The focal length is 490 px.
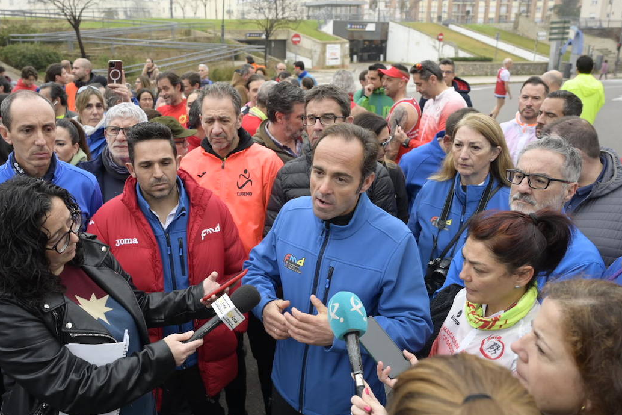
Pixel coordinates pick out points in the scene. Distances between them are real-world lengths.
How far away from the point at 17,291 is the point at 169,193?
1.16m

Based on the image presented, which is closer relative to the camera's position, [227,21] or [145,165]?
[145,165]

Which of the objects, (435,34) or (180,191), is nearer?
(180,191)

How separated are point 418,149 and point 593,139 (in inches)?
54.7

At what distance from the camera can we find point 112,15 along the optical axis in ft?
171

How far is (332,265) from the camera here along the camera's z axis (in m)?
2.49

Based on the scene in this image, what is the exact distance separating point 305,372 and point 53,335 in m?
1.23

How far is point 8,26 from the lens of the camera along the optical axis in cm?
2652

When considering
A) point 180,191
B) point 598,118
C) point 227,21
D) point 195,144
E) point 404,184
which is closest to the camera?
point 180,191

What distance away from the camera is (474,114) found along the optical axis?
12.2 feet

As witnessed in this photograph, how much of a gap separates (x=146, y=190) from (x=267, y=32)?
109ft

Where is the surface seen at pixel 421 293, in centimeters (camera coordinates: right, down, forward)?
(55, 43, 250)

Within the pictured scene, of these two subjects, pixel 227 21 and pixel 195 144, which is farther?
pixel 227 21

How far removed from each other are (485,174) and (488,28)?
226 ft

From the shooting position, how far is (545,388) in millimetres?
1599

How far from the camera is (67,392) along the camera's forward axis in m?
1.90

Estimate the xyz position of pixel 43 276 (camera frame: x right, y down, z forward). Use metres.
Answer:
(-1.10, 0.28, 1.96)

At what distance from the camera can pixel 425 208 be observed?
12.1 ft

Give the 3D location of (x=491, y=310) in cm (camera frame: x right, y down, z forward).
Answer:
(86, 49, 239)

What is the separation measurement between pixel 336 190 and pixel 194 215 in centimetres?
99

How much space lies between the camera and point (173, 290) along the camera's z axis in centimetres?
291

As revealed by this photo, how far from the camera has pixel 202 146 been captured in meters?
4.07

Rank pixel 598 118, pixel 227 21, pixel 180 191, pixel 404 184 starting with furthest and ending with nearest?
pixel 227 21, pixel 598 118, pixel 404 184, pixel 180 191
